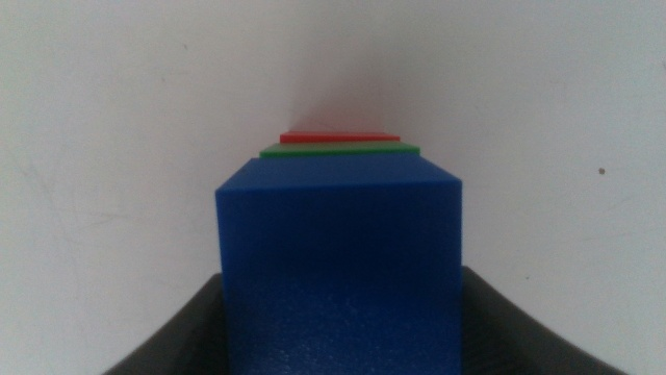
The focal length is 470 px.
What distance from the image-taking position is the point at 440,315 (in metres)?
0.102

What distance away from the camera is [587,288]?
250 mm

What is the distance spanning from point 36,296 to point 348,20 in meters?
0.210

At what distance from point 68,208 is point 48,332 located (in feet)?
0.218

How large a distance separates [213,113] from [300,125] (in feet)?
0.142

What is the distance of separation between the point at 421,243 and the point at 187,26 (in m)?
0.182

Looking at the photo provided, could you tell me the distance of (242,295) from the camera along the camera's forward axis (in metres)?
0.099

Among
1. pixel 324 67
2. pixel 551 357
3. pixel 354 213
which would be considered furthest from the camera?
pixel 324 67

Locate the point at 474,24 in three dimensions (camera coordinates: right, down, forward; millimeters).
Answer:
(67, -82, 233)

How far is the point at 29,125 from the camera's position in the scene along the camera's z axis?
0.232 m

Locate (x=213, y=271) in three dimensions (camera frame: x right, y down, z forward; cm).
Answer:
(-6.4, 4.2, 24.4)

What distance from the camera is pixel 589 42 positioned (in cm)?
23.6

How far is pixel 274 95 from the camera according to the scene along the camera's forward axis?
9.22 inches

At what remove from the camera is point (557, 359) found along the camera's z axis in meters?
0.075

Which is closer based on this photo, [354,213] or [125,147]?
[354,213]

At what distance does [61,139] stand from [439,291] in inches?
8.31

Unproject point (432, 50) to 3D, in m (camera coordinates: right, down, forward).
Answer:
(0.047, -0.069, 0.234)

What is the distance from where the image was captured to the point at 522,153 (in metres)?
0.241

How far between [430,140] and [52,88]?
188 millimetres

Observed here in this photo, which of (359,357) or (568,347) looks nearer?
(568,347)

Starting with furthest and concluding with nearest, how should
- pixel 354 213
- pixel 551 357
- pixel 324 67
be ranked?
pixel 324 67, pixel 354 213, pixel 551 357

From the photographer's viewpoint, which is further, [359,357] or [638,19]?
[638,19]

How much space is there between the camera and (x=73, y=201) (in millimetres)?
237
